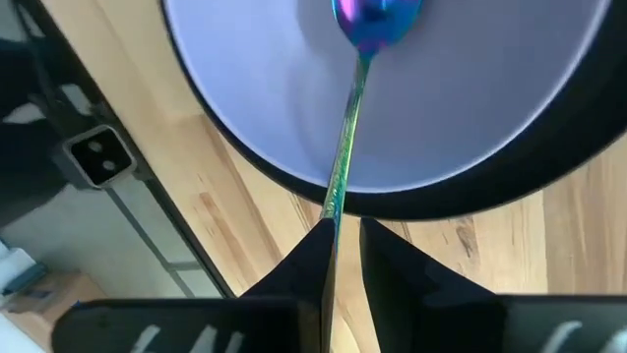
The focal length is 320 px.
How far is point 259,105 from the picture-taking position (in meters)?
0.153

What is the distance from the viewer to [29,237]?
2409mm

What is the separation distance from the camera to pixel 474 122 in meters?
0.132

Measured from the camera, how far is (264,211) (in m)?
0.293

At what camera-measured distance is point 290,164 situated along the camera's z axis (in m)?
0.155

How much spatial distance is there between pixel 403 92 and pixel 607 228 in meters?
0.172

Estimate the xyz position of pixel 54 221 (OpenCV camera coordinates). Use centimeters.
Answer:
(-177.7, 31.0, 220.1)

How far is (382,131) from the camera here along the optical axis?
0.153m

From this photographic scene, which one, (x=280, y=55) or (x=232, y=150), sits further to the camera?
(x=232, y=150)

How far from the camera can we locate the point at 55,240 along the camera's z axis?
2.327 m

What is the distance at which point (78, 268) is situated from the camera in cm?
243.4

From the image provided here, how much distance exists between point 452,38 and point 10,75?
32.3cm

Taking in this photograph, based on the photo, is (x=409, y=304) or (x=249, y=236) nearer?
(x=409, y=304)

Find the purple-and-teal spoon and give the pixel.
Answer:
(348, 128)

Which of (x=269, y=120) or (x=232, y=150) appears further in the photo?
(x=232, y=150)

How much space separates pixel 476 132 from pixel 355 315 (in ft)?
0.862

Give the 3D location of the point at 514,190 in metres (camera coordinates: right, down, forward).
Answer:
(0.114, 0.008, 0.178)

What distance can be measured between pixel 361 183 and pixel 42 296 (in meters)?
2.896
